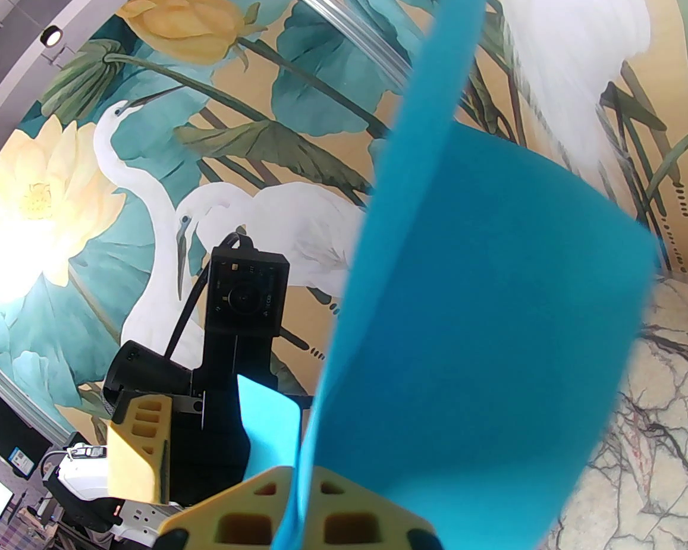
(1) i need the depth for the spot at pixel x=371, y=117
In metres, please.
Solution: Around 0.687 m
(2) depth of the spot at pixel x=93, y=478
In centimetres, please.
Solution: Around 31.0 cm
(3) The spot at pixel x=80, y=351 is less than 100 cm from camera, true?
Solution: Yes
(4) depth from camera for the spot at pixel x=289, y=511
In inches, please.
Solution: Around 2.6 in
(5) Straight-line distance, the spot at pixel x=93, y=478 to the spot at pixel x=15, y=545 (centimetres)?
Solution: Around 365.2 cm
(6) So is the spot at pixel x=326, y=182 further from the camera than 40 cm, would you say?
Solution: Yes
